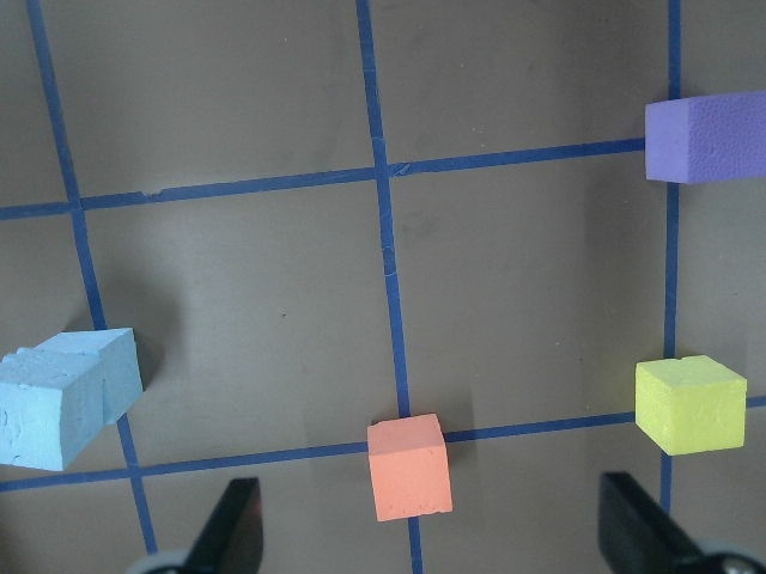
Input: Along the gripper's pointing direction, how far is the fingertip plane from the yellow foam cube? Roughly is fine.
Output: ~268 millimetres.
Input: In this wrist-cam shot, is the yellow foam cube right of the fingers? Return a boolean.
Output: True
